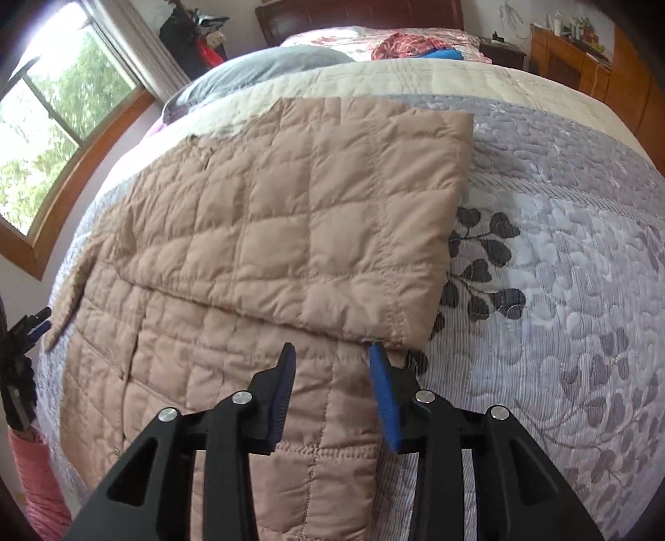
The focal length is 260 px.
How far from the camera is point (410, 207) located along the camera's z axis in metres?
0.142

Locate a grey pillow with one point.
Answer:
[269,63]

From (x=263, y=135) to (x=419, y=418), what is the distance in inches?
12.05

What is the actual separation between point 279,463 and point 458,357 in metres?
0.125

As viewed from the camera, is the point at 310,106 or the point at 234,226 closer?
the point at 234,226

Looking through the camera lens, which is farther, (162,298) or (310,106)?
(310,106)

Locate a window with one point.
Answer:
(54, 108)

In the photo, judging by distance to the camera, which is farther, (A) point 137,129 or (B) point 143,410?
(A) point 137,129

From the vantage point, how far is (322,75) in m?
0.361

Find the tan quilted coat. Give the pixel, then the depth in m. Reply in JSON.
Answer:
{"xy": [257, 258], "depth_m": 0.168}

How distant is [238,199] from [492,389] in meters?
0.230

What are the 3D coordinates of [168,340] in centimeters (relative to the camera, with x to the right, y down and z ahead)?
(-13.6, 4.6, 17.8)

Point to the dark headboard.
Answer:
(358,16)

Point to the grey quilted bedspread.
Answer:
(561, 291)

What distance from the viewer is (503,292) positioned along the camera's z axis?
143mm

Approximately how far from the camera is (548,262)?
13.9cm

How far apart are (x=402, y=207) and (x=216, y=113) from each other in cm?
51.2

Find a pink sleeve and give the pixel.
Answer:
(35, 479)

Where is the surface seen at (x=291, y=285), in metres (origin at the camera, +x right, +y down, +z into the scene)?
(-0.024, 0.001, 0.154)

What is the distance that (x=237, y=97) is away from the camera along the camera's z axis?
16.77 inches

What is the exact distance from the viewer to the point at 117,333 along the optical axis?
0.215 m

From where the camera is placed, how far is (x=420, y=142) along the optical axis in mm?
155

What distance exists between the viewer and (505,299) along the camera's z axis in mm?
141
